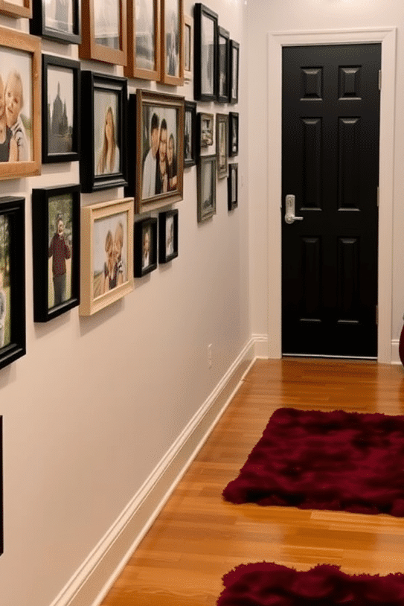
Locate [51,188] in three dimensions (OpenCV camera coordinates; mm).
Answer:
(-403, -307, 2503)

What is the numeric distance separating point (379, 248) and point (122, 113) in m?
3.04

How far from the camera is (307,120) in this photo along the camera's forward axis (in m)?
5.77

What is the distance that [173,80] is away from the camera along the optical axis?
3614mm

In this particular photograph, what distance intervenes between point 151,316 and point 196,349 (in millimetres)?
858

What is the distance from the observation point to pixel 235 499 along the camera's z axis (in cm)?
375

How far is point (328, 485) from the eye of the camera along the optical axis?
3.87 metres

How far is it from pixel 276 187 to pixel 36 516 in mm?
3708

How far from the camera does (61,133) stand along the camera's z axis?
257 centimetres

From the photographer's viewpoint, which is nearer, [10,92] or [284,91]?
[10,92]

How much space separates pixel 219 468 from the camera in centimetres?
412

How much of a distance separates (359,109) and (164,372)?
8.60 ft

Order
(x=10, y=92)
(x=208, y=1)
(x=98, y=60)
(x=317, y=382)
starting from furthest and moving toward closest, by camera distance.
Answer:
(x=317, y=382) > (x=208, y=1) > (x=98, y=60) > (x=10, y=92)

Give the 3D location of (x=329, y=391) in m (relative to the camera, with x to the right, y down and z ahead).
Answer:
(0.72, 0.49, 5.28)

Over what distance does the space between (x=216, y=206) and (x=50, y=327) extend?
233 centimetres

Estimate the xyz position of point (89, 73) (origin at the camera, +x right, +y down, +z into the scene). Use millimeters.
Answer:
(-332, -677, 2722)

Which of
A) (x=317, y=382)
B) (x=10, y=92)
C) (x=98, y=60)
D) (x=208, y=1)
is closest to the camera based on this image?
(x=10, y=92)

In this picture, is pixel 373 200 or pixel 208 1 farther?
pixel 373 200

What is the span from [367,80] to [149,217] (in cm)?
267

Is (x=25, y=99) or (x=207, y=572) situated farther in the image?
(x=207, y=572)

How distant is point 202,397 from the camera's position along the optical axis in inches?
178

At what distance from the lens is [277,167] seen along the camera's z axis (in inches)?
230

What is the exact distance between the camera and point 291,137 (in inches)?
229
